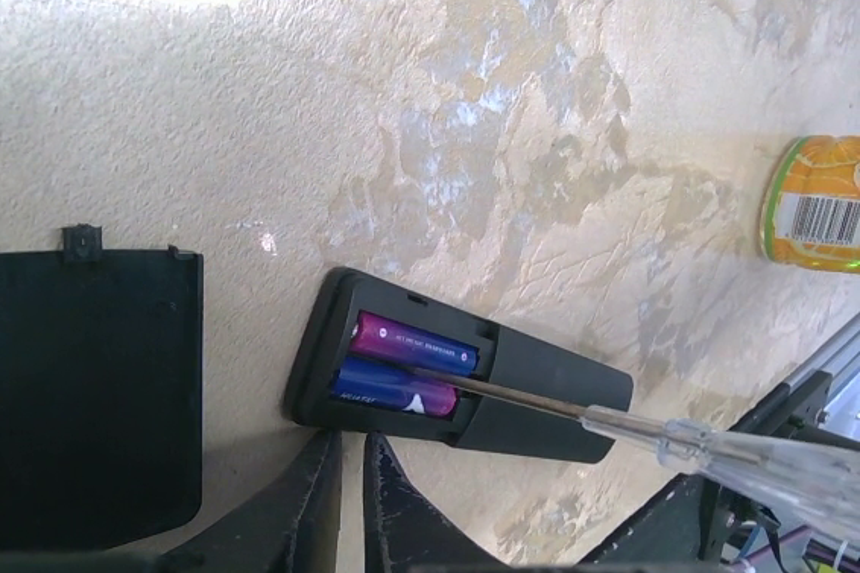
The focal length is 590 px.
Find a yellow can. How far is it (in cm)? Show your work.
Position in the image: (810, 208)
Edge pixels: (809, 137), (809, 266)
Span in the image = 266 − 137 = 129 px
Physical span ≈ 6.3 cm
Depth = focal length × physical span ÷ span in the image = 590 × 6.3 ÷ 129 = 28.8 cm
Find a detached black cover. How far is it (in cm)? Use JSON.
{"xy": [78, 338], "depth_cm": 9.9}
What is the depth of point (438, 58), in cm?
13.7
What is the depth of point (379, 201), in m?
0.139
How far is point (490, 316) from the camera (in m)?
0.179
